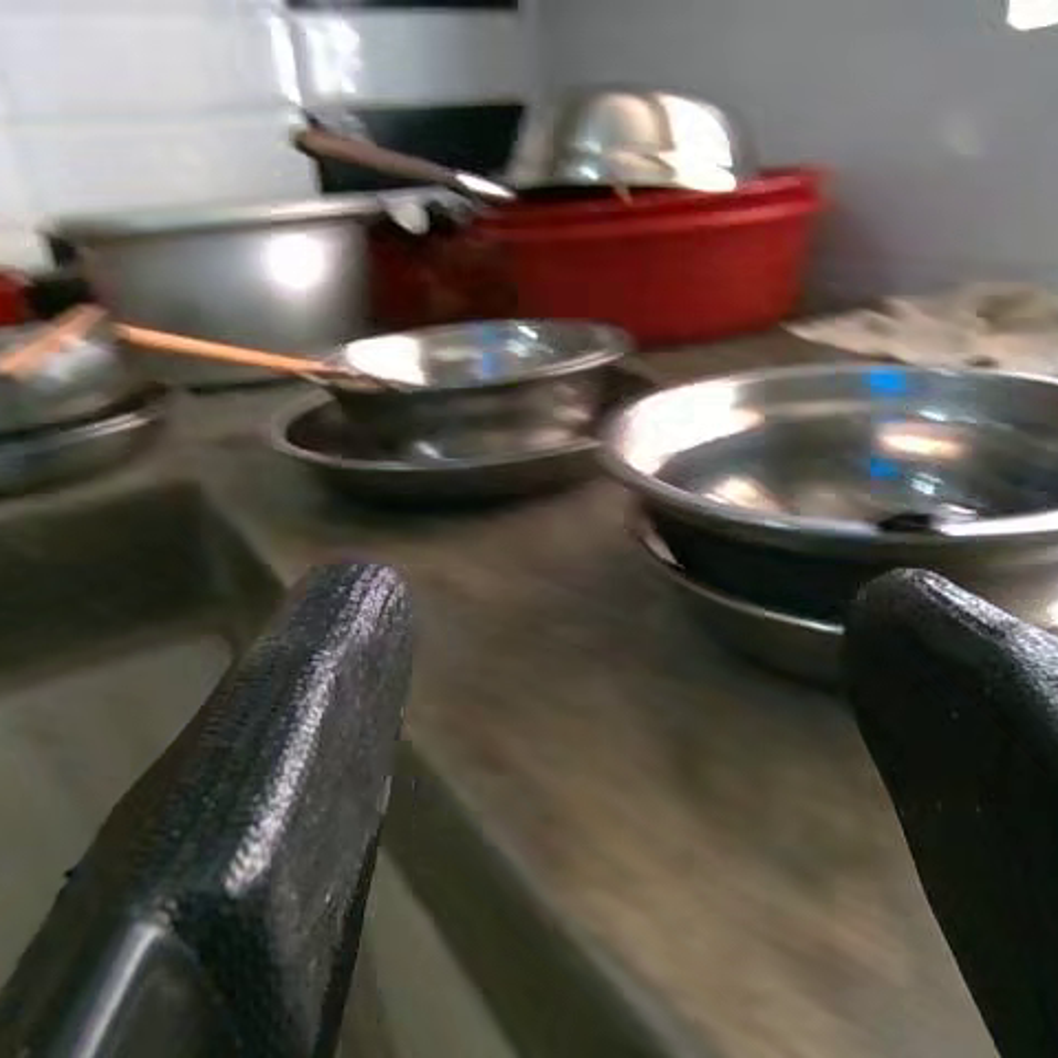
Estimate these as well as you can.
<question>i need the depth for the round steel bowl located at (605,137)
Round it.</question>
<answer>about 64 cm</answer>
